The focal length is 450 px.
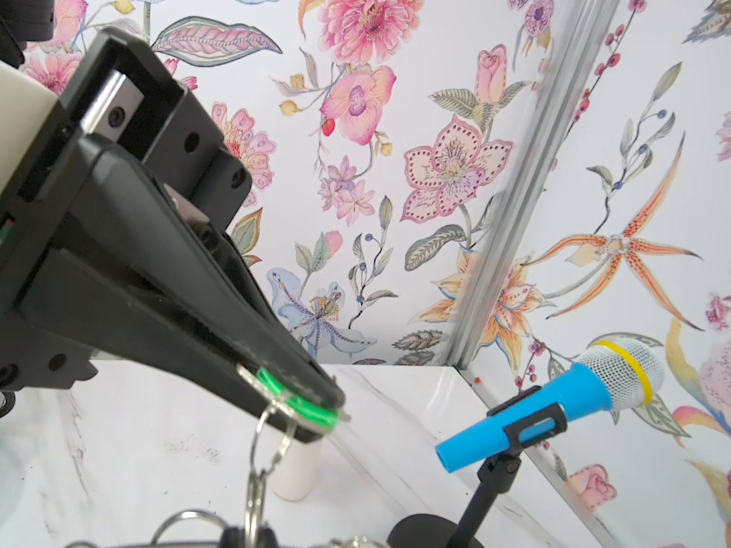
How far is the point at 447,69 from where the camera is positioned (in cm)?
68.1

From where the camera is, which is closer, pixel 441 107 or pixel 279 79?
pixel 279 79

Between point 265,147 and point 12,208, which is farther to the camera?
point 265,147

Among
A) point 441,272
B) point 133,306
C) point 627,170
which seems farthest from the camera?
point 441,272

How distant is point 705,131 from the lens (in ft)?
1.982

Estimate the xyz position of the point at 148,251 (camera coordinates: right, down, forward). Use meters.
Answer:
(-0.052, -0.005, 0.099)

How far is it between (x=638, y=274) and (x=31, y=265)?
68.1cm

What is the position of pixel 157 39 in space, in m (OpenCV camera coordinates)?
(-0.259, -0.275, 0.524)

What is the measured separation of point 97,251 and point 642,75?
0.716 metres

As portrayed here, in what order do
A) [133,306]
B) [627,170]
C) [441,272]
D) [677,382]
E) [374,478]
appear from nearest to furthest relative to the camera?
[133,306], [374,478], [677,382], [627,170], [441,272]

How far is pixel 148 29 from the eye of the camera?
515mm

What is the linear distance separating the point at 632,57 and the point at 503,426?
50.5cm

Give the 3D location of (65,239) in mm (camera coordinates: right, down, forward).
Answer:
(-76, -9, 100)

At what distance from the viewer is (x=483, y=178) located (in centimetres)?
77.5

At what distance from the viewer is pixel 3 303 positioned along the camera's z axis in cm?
9.6

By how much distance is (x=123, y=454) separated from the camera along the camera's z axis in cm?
46.8

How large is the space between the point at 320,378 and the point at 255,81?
564 mm

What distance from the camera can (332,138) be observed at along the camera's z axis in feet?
2.162

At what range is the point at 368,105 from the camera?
65.9 centimetres

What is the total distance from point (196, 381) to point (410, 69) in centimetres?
63.4

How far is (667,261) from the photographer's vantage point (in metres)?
0.625

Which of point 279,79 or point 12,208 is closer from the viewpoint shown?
point 12,208

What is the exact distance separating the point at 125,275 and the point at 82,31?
0.550 meters
